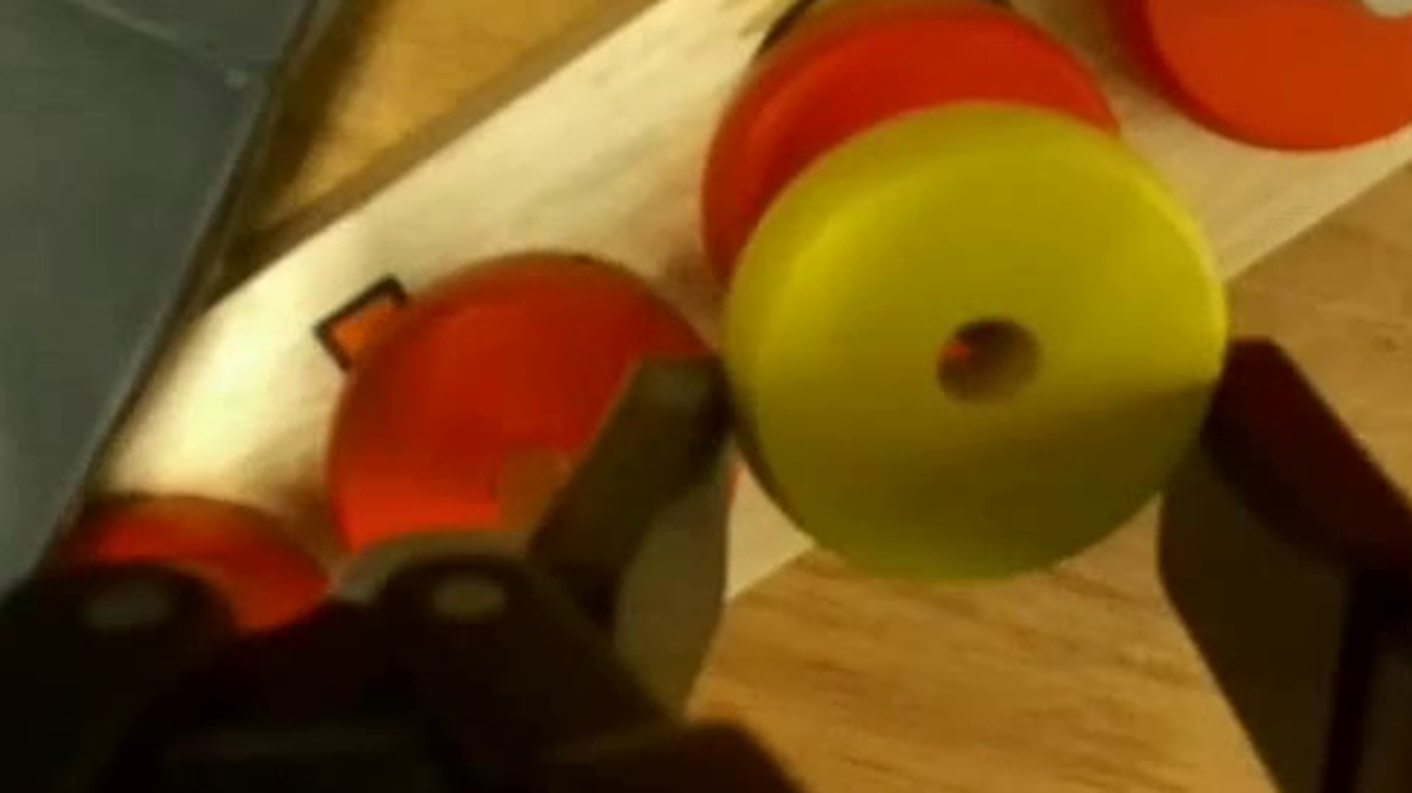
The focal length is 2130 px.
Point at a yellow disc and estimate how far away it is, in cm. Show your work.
Position in the image: (968, 347)
Edges: (737, 399), (1219, 279)
Apparent span = √((1219 - 737)² + (399 - 279)²) = 497 px
True span ≈ 3.6 cm
Depth = focal length · true span / apparent span = 2130 · 3.6 / 497 = 15.4 cm
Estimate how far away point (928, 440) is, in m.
0.155
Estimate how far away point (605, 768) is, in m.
0.103
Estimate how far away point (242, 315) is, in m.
0.194
